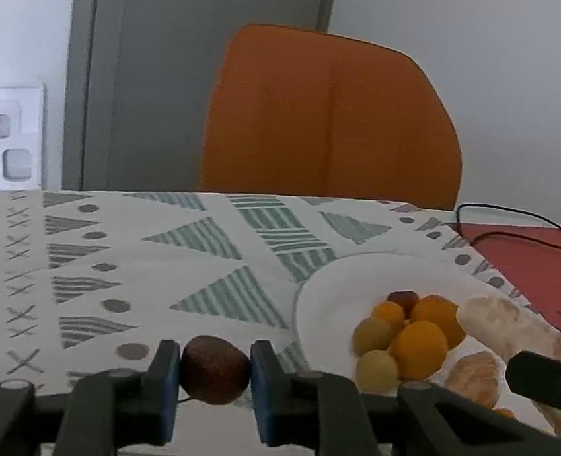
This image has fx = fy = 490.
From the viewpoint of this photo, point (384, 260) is 37.4 cm away.
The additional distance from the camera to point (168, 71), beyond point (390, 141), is 73.1 cm.
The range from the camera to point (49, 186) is 157.5 cm.
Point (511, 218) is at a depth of 66.9 cm.
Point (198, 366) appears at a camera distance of 13.4 cm.
